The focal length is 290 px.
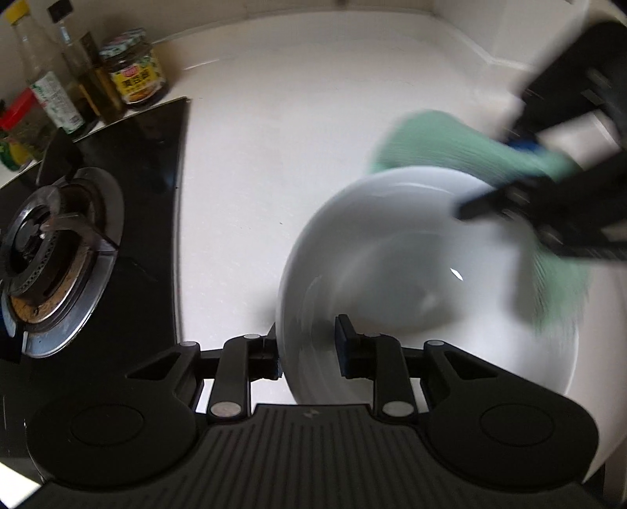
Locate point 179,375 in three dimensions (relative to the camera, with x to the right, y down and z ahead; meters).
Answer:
(-0.038, 0.033, 0.071)

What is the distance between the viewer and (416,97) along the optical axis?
279 millimetres

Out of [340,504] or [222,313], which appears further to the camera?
[222,313]

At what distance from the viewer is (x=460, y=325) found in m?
0.166

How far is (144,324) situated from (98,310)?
5.0cm

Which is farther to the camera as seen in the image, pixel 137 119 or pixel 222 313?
pixel 137 119

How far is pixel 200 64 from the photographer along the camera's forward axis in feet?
1.056

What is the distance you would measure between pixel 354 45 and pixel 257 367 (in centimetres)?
41.3

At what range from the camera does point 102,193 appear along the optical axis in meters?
0.225

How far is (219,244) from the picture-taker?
0.688 ft

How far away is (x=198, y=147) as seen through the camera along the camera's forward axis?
253mm

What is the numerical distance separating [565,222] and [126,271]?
0.278 metres

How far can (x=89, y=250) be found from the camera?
0.191 m

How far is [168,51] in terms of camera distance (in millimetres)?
287

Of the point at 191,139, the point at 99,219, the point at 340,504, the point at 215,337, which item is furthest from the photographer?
the point at 191,139

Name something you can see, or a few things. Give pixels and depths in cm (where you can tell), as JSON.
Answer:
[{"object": "black stove", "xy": [117, 219], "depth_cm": 21.4}, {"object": "pale counter", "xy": [274, 156], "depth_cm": 24.3}, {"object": "green cloth", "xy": [443, 144]}, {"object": "white bowl", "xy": [399, 274], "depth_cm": 16.3}]

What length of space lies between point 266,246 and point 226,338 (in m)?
0.071

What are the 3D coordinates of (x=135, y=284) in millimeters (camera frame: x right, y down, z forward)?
(-136, 21, 193)
